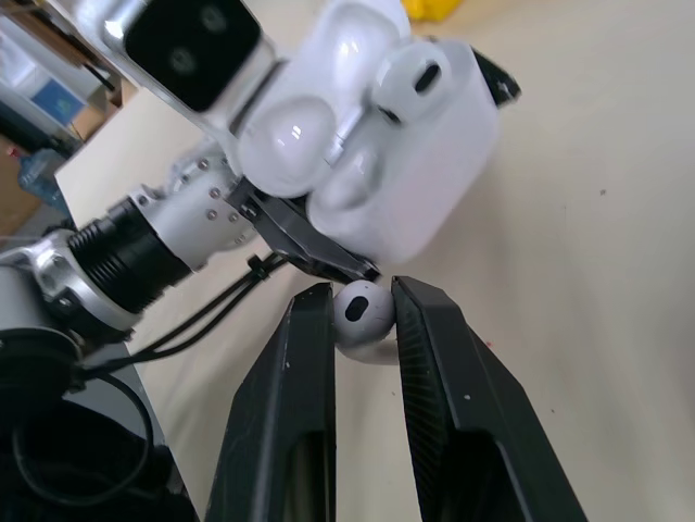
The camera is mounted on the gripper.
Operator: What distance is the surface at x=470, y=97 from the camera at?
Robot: About 3.8 inches.
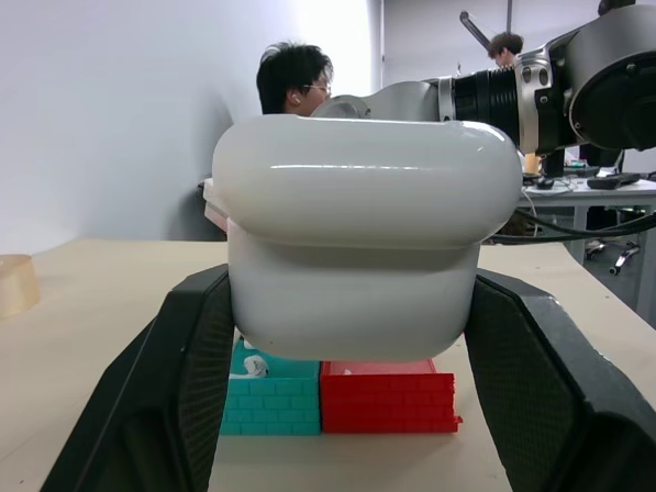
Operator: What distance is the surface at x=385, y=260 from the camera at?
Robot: About 3.3 inches.
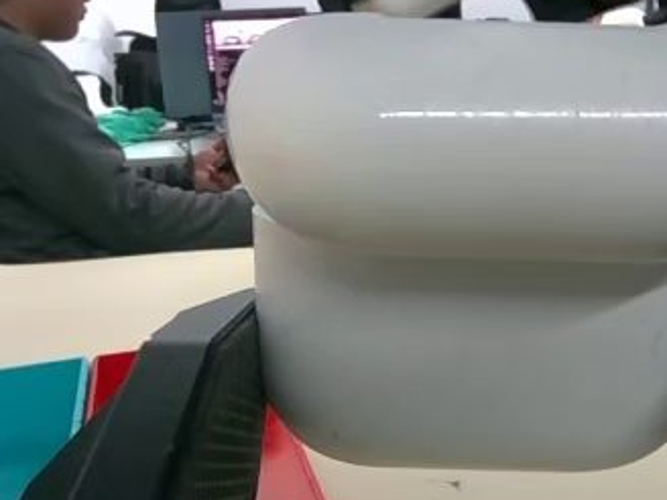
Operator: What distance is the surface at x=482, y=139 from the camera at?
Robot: About 2.8 inches.
